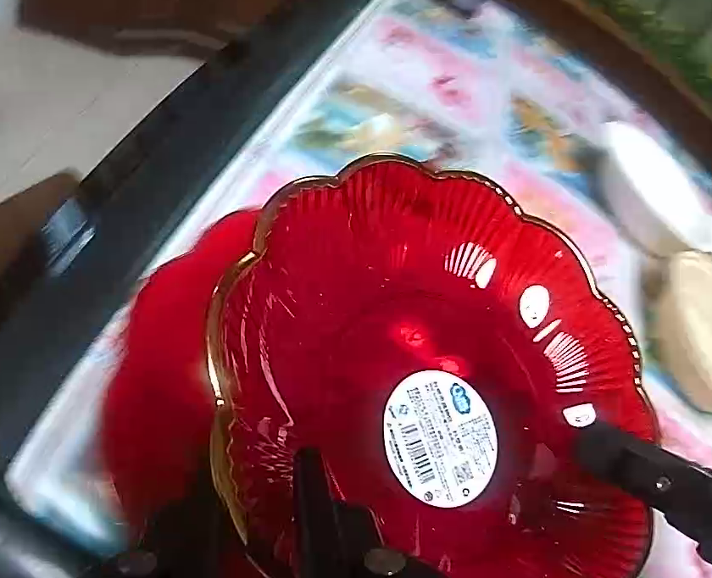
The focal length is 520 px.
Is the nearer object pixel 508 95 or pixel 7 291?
pixel 7 291

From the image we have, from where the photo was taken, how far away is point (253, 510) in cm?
10.5

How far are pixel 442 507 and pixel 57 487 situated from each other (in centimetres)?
13.3

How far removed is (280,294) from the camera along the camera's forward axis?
141 millimetres

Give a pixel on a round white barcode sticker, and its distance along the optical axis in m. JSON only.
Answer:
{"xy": [442, 437], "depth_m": 0.156}

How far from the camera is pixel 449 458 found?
0.154 m

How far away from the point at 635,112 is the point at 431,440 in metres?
0.726

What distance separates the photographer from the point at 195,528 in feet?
0.277

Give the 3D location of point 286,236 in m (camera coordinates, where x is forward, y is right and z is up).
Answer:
(0.144, -0.019, 0.015)

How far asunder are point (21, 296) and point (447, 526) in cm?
19.1

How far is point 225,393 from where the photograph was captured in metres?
0.115

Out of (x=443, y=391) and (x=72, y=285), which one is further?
(x=72, y=285)

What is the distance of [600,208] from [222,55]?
0.343 metres

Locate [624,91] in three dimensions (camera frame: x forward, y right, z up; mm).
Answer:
(706, 434, 311)

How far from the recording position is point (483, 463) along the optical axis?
160mm

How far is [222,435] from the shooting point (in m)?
0.108

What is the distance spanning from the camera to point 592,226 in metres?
0.410

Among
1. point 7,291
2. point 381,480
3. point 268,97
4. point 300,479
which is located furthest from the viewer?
point 268,97
